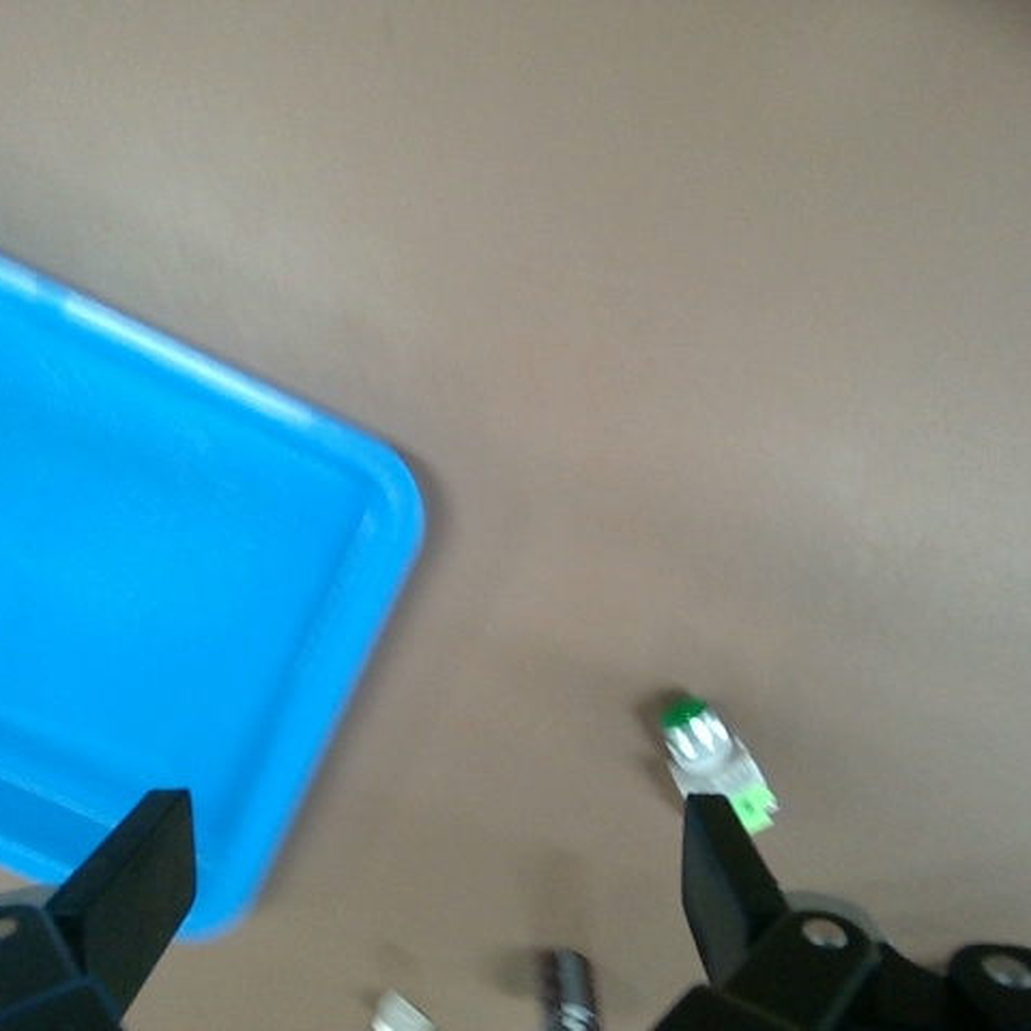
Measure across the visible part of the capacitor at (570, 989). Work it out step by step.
Real size ≈ 2.6 cm
Endpoints: (541, 992), (593, 988)
Apparent size = √((593 - 541)² + (992 - 988)²) = 52 px
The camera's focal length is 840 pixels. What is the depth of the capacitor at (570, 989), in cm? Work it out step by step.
Distance = focal length · real size / apparent size = 840 · 2.6 / 52 = 42.0 cm
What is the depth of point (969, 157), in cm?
36.9
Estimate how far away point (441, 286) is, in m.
0.38
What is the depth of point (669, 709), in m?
0.41
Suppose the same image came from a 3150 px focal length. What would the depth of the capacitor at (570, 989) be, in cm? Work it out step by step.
Distance = focal length · real size / apparent size = 3150 · 2.6 / 52 = 157.5 cm
